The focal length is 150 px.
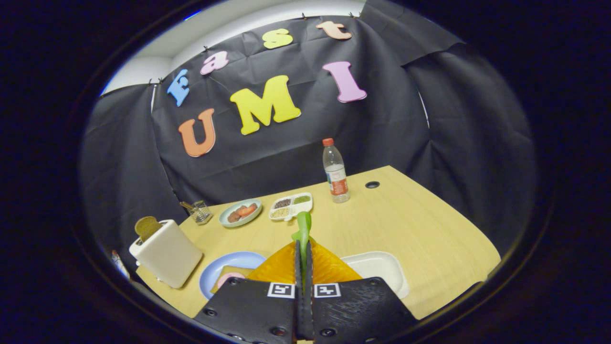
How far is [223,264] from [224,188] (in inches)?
27.79

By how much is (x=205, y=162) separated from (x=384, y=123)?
111.5cm

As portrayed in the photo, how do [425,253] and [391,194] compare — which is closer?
[425,253]

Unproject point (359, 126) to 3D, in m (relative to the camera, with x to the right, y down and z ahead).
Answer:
(0.270, -0.304, 0.769)

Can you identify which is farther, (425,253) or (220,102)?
(220,102)

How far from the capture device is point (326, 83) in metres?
0.69

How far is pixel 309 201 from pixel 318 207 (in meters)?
0.05

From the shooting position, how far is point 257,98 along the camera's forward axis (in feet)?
2.39

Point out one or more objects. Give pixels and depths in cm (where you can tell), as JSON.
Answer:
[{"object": "white tray", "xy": [382, 267], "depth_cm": 20.2}, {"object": "small glass holder", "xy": [200, 211]}, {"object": "blue plate", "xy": [235, 262], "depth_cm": 29.6}, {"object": "cream toaster", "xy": [167, 255]}, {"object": "water bottle", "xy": [335, 172]}]

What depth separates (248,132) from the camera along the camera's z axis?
31.18 inches

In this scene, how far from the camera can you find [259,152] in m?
0.82

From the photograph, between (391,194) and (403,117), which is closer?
(391,194)

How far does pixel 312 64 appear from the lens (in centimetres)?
65.2

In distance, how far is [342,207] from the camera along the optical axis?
1.581 feet

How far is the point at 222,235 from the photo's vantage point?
1.504 feet

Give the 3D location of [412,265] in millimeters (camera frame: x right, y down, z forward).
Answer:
(188, 191, 181)

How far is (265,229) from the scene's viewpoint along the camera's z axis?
1.509 ft

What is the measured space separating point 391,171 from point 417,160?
32.3 cm
